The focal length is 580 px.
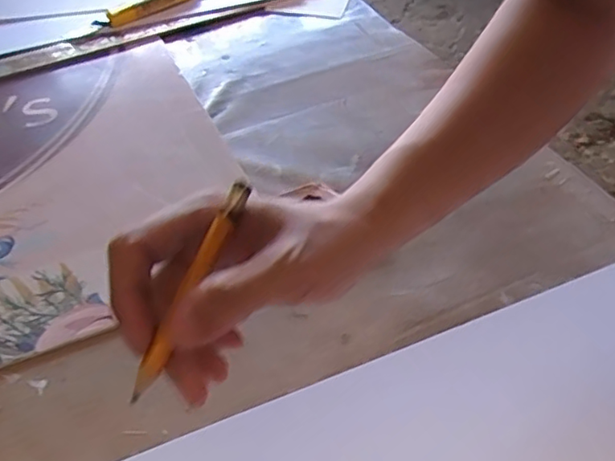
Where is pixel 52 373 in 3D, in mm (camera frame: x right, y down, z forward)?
(-161, 90, 364)

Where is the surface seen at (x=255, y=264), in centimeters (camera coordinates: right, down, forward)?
(-2.2, 1.4, 24.0)

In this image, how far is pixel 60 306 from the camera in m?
0.40

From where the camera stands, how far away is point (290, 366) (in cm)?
37.4

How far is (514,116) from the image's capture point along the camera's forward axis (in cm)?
34.3

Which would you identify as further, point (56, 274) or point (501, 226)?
point (501, 226)

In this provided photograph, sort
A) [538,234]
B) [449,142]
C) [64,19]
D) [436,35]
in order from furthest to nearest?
[436,35] → [64,19] → [538,234] → [449,142]

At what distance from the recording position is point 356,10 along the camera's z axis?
26.94 inches

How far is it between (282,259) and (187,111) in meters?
0.35

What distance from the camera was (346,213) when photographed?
0.29 metres

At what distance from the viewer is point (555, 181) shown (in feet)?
1.60

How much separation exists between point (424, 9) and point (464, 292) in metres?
2.10

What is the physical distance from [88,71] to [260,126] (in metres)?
0.21

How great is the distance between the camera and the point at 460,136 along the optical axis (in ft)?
1.08

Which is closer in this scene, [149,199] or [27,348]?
[27,348]

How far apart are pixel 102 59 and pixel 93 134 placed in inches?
5.03

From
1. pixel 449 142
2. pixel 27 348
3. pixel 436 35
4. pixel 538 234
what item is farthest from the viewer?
pixel 436 35

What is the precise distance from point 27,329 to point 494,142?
0.32 meters

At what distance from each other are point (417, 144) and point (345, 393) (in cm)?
15.4

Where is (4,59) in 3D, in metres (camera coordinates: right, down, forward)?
(-0.325, -0.183, 0.606)

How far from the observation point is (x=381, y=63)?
611mm

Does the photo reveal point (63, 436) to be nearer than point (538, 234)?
Yes

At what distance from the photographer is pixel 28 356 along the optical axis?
0.37 metres
